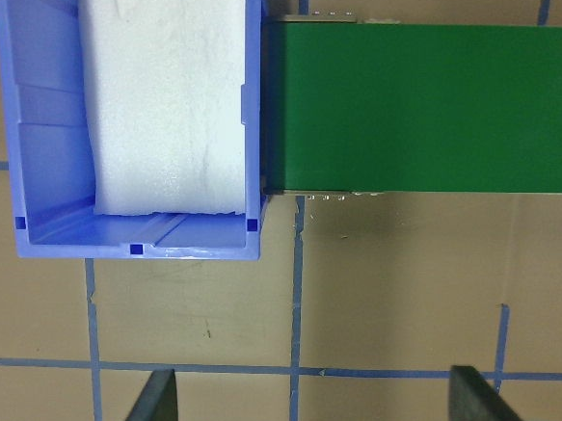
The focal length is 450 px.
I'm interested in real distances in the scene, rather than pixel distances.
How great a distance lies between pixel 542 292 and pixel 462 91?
265 millimetres

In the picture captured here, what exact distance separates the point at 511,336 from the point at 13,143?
0.548m

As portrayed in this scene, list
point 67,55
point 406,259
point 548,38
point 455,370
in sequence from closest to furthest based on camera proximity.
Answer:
point 455,370
point 548,38
point 67,55
point 406,259

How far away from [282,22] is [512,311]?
405mm

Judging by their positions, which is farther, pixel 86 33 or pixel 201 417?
pixel 201 417

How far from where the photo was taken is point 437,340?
523 mm

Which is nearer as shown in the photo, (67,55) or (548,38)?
(548,38)

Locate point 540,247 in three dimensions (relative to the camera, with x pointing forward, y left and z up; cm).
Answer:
(50.3, -29.0, -4.1)

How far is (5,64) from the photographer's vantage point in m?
0.342

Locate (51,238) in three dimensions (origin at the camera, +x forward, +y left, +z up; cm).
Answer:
(38.3, 19.8, -2.4)

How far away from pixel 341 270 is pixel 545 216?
0.758 ft

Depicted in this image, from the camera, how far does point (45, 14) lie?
38.6cm

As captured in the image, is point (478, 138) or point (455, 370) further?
point (478, 138)

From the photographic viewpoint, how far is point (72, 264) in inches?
20.22

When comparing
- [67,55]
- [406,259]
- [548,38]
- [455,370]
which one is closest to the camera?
[455,370]

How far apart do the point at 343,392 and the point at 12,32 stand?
495 millimetres

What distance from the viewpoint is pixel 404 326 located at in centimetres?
52.1

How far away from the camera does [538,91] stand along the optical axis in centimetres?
40.4

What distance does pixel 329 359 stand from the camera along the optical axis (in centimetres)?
52.9

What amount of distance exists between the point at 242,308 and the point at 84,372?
21.1 centimetres

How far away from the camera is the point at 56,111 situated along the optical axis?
40.1 cm

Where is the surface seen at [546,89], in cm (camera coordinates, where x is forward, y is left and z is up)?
(40.4, -23.7, 10.9)

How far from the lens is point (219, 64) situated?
1.438 ft
